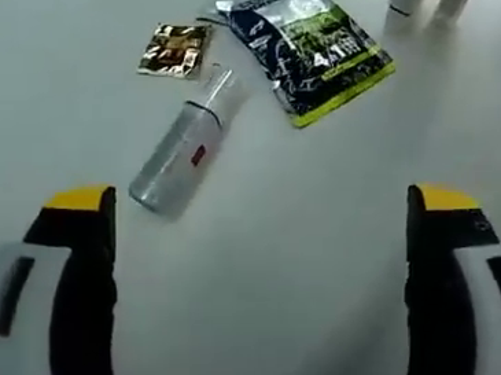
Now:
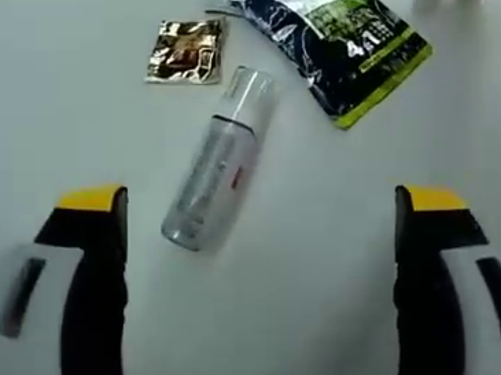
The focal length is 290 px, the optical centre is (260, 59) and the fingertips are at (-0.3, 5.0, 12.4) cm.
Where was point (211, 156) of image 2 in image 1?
[178, 134]
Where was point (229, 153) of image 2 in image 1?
[194, 131]
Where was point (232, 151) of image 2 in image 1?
[196, 130]
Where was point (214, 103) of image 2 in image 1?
[190, 94]
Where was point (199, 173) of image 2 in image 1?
[167, 147]
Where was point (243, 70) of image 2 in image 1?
[217, 68]
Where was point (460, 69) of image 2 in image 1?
[423, 85]
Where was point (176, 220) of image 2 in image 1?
[142, 184]
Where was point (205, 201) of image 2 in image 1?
[168, 170]
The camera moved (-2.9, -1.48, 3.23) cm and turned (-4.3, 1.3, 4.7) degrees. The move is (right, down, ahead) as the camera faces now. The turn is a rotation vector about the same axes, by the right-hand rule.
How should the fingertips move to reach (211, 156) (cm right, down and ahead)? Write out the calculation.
In image 1: (178, 134)
Lens distortion: small
With the camera's turn undone = (178, 134) rotated by (4.3, -1.3, -4.7) degrees = (178, 118)
Shift in y = 118 - 156 = -38 px
Pixels from centre = 118 - 59 = 59 px
Depth = (focal length * move down - pixels from centre * move ahead) / shift = (290 * (-1.48) - 59 * 3.23) / (-38) = (-429.2 - 190.57) / (-38) = -619.77 / (-38) = 16.3 cm
Right of the camera ~ -2.9 cm
Down from the camera ~ 5.8 cm
From the fingertips = (right, down, depth) - fingertips = (-2.9, 5.8, 16.3) - (-0.3, 5.0, 12.4) = (-2.6, 0.8, 3.9) cm
Between the fingers? no
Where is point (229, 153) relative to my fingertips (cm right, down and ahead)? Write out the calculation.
In image 1: (194, 131)
Lens distortion: small
With the camera's turn undone = (194, 131) rotated by (4.3, -1.3, -4.7) degrees = (193, 114)
Shift in y = 114 - 153 = -39 px
Pixels from centre = 114 - 59 = 55 px
Depth = (focal length * move down - pixels from centre * move ahead) / shift = (290 * (-1.48) - 55 * 3.23) / (-39) = (-429.2 - 177.65) / (-39) = -606.85 / (-39) = 15.6 cm
Right of the camera ~ -1.7 cm
Down from the camera ~ 5.3 cm
From the fingertips = (right, down, depth) - fingertips = (-1.7, 5.3, 15.6) - (-0.3, 5.0, 12.4) = (-1.4, 0.3, 3.2) cm
Between the fingers? no
